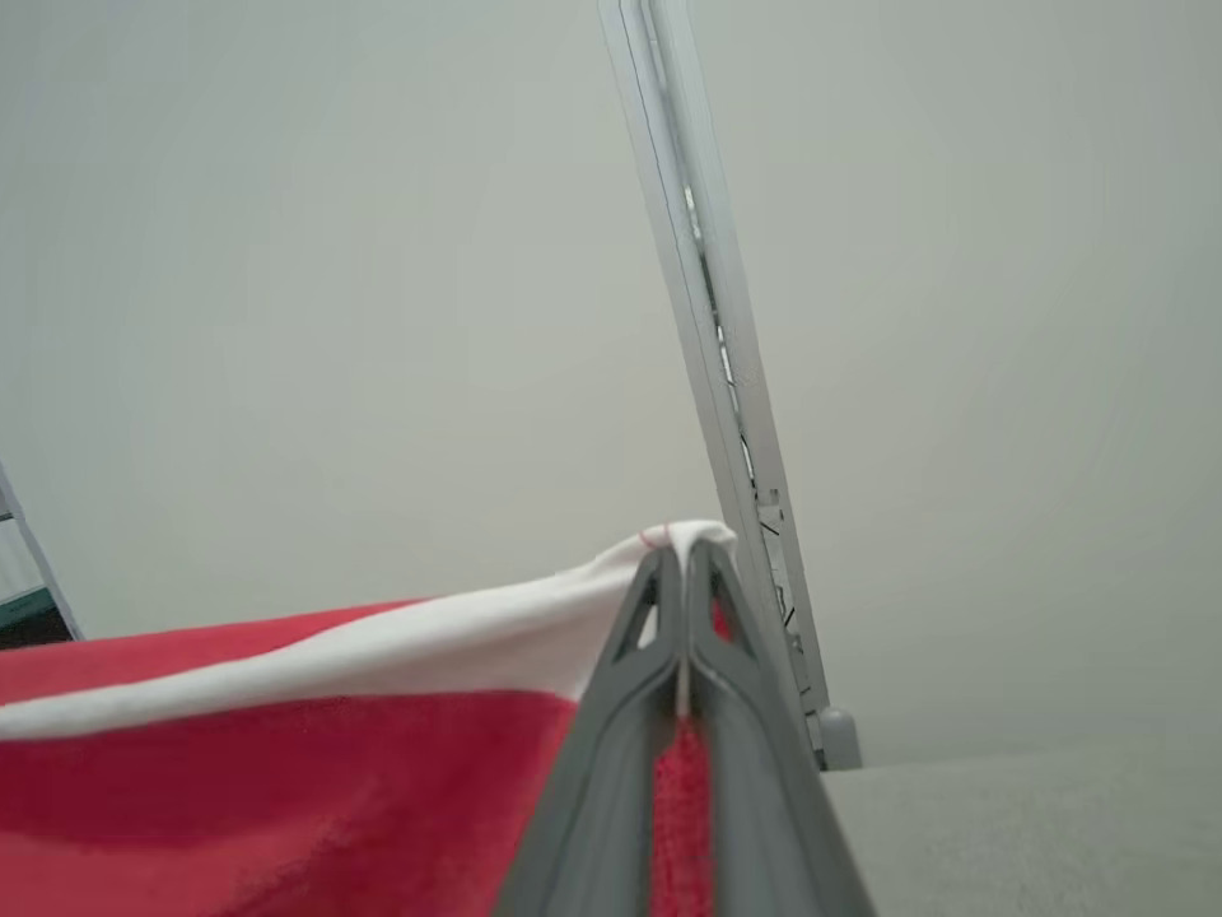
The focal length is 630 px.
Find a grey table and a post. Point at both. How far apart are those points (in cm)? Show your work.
Grey table: at (1134, 817), depth ≈ 32.5 cm
Post: at (714, 382), depth ≈ 58.4 cm
Offset across the image ≈ 33.2 cm
Depth offset = 58.4 - 32.5 = 25.9 cm
Distance = sqrt(offset across the image^2 + depth offset^2) = sqrt(33.2^2 + 25.9^2) = 42.1 cm
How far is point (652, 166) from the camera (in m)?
0.55
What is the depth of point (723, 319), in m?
0.57
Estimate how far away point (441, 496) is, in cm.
67.9
